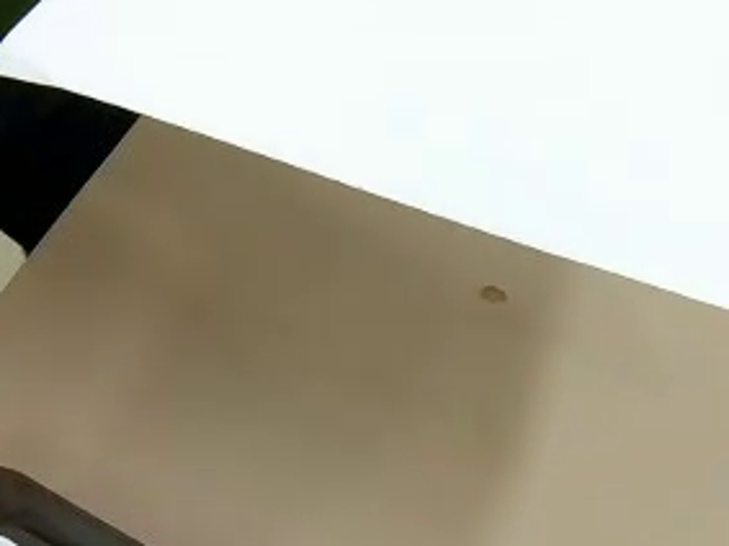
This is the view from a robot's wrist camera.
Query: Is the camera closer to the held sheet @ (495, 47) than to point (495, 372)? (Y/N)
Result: Y
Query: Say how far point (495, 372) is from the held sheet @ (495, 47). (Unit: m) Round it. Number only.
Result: 0.23
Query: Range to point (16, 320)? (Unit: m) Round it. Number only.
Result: 0.47
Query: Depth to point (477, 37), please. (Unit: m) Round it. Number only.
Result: 0.34
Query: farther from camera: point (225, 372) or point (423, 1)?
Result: point (225, 372)
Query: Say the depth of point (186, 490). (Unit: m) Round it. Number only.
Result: 0.45
